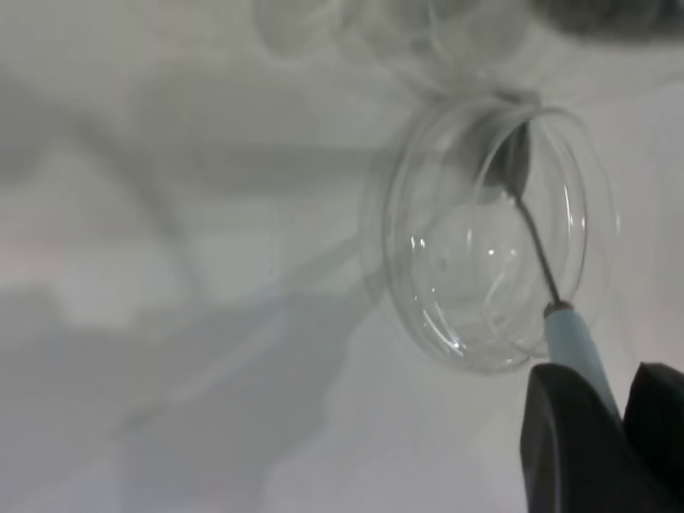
Of the point at column 430, row 317 and the point at column 616, row 238, which sits deeper in the scene?
The point at column 616, row 238.

Measure the straight-line distance from the cup lid at column 429, row 311 to the point at column 22, row 159. Roughly is fine. Write numbers in words.
Five inches.

Can you tell how far the cup lid at column 429, row 311 is from the camera? Roughly is fine. Write numbers in words.
Eight inches.

